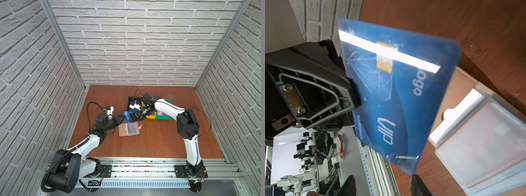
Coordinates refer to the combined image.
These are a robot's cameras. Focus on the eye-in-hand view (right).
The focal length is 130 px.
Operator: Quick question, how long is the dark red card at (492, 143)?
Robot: 9.8 centimetres
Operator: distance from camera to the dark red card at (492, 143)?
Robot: 14.0 centimetres
